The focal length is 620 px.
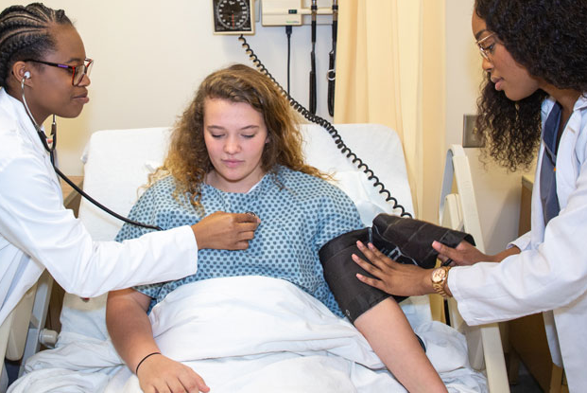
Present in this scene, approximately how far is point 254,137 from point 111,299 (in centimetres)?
53

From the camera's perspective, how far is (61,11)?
140cm

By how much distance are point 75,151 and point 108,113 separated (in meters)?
0.20

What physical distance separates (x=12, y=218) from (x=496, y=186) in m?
1.86

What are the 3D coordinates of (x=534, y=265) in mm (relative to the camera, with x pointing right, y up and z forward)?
(470, -134, 1214)

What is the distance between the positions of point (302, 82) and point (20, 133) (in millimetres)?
1312

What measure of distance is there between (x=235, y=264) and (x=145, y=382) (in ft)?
1.27

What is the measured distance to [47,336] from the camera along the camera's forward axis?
1.66 meters

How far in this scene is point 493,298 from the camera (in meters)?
1.28

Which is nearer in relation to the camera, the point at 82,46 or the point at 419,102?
the point at 82,46

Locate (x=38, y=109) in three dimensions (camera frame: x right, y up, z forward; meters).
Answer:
(-0.57, 0.19, 1.36)

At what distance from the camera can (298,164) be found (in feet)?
5.74

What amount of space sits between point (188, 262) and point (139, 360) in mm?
229

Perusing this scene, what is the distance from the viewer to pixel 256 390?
1.21 m

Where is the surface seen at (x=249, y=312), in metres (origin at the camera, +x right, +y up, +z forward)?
(-0.10, -0.25, 1.36)

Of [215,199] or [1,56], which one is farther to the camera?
[215,199]

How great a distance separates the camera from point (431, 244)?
151 cm

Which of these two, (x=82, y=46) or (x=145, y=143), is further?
(x=145, y=143)

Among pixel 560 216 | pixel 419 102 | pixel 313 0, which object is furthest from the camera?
pixel 313 0

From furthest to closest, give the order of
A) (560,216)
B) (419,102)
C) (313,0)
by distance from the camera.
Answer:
1. (313,0)
2. (419,102)
3. (560,216)

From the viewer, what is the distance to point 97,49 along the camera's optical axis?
2.34 m

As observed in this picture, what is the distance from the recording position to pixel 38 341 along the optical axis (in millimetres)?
1657

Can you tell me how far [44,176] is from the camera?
4.07ft
